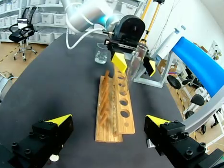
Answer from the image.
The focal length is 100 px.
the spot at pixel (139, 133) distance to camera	27cm.
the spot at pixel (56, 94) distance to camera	28cm.
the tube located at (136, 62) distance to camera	19cm.
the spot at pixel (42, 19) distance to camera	135cm.
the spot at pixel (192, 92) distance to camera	233cm.
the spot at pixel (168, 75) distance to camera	158cm.
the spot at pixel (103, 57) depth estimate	46cm.
